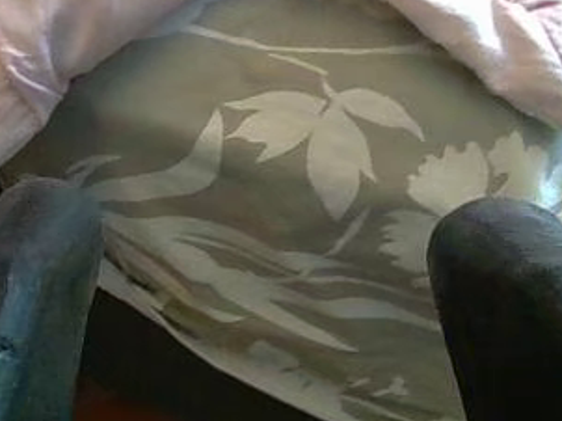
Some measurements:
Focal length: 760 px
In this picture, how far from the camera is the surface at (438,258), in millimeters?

roughly 105 mm

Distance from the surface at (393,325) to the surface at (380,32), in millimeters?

roughly 153 mm

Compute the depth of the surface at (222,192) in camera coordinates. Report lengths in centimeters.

roughly 37.9 cm

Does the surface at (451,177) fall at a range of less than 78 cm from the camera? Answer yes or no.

yes

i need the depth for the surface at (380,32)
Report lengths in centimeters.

roughly 35.5 cm

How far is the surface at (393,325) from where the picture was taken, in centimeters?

roughly 40.7 cm

